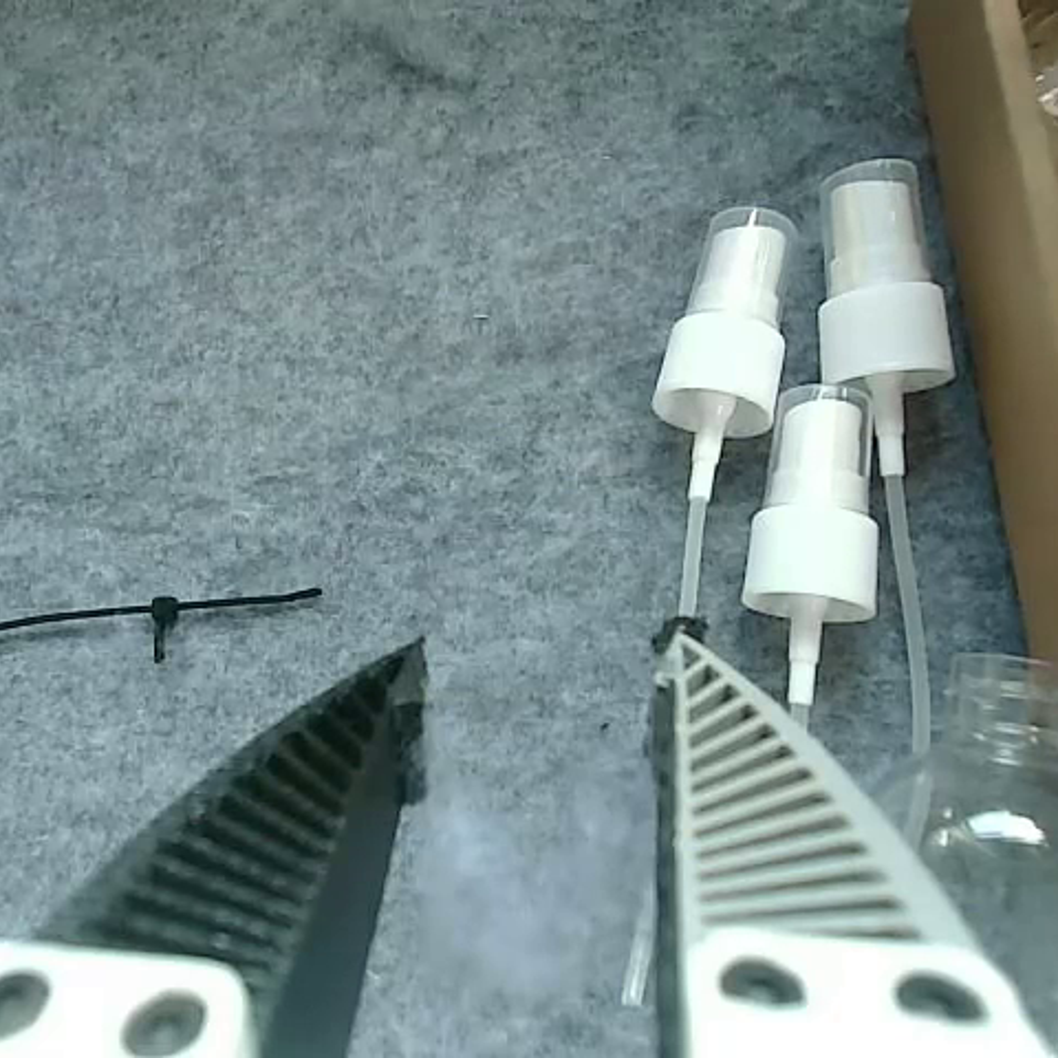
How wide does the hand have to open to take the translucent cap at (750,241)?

0.015 meters

